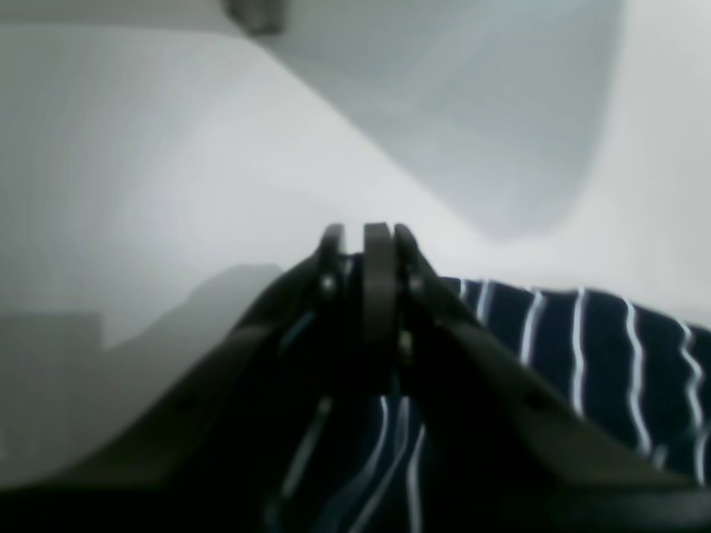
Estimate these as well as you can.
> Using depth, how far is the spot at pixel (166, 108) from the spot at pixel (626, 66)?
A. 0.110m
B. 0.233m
B. 0.233m
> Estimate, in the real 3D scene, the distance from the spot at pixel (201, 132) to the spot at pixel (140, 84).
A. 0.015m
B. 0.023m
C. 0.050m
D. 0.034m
D. 0.034m
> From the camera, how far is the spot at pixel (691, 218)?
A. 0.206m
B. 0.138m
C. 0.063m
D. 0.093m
A. 0.206m
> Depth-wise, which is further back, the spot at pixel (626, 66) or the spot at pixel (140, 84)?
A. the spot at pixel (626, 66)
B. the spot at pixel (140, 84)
A. the spot at pixel (626, 66)
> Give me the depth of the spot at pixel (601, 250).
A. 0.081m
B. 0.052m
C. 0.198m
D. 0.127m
C. 0.198m
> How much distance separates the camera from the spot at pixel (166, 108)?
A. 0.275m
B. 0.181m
B. 0.181m
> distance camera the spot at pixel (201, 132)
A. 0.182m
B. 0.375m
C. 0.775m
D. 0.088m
A. 0.182m
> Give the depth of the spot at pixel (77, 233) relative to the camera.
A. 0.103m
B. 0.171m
B. 0.171m
